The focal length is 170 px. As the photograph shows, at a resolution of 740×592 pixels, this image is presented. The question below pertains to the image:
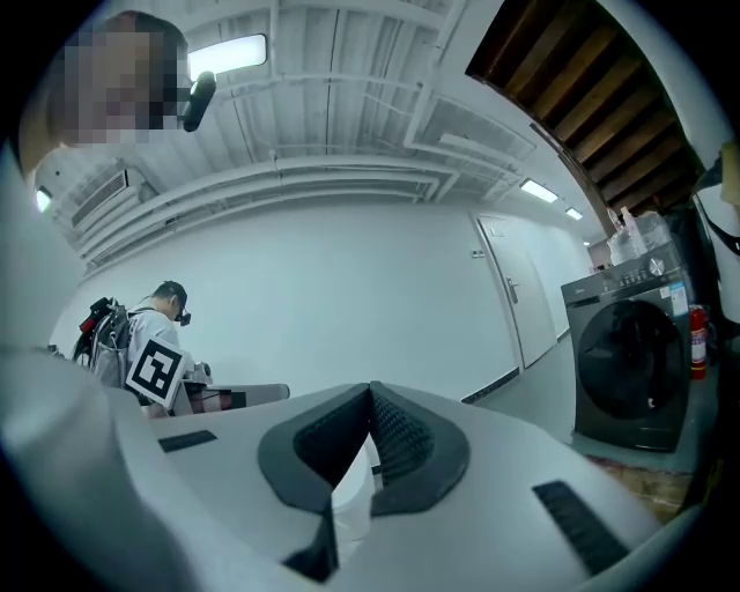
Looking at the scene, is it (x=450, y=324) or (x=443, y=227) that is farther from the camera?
(x=443, y=227)

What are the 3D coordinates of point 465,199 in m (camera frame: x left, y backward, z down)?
(-1.295, -2.035, -1.334)

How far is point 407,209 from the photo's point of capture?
1.771 meters

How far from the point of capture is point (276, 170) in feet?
3.580

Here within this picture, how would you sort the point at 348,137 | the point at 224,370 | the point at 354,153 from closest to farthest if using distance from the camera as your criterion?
the point at 224,370
the point at 348,137
the point at 354,153

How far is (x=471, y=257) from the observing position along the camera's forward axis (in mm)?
1767

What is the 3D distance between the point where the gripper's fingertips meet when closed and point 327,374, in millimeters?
1286

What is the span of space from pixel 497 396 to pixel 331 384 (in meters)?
1.565

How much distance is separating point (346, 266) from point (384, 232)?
52.3 cm

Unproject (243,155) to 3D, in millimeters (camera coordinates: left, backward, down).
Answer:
(1144, -1093, -1270)

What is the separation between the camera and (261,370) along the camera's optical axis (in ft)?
3.765

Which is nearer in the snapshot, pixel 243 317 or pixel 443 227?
pixel 243 317

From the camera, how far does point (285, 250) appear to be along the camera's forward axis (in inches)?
55.82

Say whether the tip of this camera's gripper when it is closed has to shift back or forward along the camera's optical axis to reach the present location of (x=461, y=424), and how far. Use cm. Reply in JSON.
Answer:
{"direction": "back", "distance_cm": 4.7}

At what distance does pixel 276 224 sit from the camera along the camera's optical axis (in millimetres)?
1468

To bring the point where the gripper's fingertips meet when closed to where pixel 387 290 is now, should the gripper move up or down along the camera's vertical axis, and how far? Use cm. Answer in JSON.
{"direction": "up", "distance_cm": 10.4}

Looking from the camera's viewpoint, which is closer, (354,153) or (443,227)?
(354,153)

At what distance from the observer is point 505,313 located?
1672mm

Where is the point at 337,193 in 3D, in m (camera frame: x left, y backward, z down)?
(0.323, -1.509, -0.987)

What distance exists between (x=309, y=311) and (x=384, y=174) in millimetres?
1398

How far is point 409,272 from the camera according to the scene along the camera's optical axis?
1.571 m

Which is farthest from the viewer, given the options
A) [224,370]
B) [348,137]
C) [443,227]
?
[443,227]

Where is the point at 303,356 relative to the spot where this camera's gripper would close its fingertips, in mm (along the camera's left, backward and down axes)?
(503, -1128, 402)

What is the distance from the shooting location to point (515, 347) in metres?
1.590

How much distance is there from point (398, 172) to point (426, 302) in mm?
1260

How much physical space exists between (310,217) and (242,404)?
170.2cm

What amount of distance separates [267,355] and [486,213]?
302.2 centimetres
